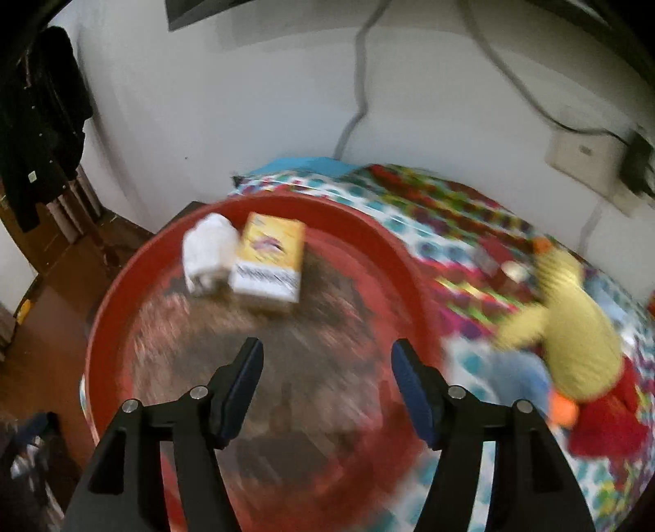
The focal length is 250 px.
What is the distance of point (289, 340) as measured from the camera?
201 mm

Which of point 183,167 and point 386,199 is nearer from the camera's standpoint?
point 386,199

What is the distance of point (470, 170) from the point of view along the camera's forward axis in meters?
0.270

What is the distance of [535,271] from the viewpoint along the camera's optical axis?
0.742 ft

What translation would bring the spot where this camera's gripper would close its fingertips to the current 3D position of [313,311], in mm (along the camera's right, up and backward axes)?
(-12, 8, -85)

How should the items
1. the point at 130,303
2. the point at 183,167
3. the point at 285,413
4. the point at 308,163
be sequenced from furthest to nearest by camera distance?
the point at 183,167 > the point at 308,163 > the point at 130,303 > the point at 285,413

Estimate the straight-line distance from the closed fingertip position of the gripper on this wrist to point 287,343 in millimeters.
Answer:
79

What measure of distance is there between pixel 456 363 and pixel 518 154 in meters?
0.258

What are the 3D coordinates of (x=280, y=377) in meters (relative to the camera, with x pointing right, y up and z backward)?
(-0.036, -0.077, -0.183)

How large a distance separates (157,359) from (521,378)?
31.0 cm

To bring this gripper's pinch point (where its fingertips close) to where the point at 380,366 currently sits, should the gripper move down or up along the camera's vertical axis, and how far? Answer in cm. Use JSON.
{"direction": "down", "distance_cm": 3.0}

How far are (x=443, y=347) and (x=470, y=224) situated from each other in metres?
0.220

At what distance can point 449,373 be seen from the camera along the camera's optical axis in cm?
17.9

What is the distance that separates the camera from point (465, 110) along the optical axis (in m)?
0.216

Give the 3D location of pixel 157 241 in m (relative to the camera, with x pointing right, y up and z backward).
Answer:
(-0.195, 0.042, -0.242)

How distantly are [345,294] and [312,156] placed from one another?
26.7 centimetres

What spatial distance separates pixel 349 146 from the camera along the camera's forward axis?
0.335 meters

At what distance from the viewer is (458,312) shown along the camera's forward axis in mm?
215

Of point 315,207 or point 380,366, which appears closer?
point 380,366

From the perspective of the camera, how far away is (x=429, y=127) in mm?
258

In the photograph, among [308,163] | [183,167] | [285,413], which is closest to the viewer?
[285,413]

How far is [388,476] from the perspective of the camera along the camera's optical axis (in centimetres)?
11.0

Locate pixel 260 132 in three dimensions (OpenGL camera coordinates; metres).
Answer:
(-0.117, 0.259, -0.386)

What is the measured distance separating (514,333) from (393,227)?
0.180 meters

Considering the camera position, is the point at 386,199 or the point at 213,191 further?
the point at 213,191

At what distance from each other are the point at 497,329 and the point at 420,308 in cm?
9.3

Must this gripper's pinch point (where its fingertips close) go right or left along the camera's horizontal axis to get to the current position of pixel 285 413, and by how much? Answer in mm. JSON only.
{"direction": "left", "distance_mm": 32}
